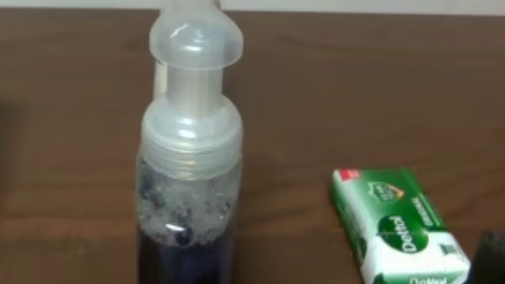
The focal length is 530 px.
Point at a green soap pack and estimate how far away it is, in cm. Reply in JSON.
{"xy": [413, 263], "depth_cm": 28.0}
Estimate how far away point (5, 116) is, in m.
0.418
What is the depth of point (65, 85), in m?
0.462
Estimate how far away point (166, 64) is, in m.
0.180
